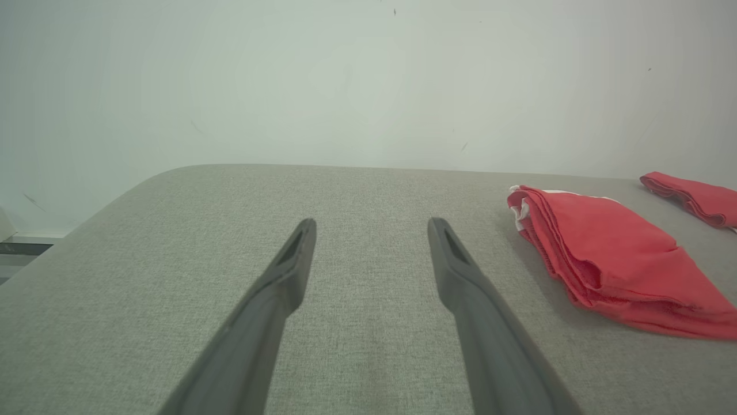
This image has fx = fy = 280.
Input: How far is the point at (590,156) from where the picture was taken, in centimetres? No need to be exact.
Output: ~67 centimetres
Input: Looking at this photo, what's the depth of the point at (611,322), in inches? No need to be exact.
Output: ~9 inches
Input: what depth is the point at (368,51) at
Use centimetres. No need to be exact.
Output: ~54 centimetres
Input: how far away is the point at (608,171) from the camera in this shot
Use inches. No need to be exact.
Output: ~27 inches
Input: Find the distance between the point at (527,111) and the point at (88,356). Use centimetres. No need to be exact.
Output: ~78 centimetres
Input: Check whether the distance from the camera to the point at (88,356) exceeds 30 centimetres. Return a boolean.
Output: false
